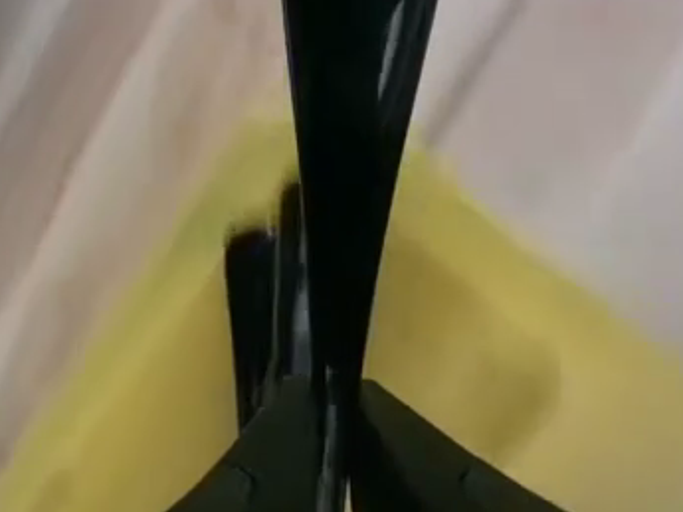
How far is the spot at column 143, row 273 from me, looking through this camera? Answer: 18.1 centimeters
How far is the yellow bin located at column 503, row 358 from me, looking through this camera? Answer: 19.4 centimeters
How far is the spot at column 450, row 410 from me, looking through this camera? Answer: 19.4 centimeters
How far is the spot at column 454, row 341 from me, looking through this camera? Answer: 19.2 centimeters
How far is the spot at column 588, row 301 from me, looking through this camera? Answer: 19.6 centimeters
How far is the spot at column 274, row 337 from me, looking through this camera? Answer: 17.3 centimeters
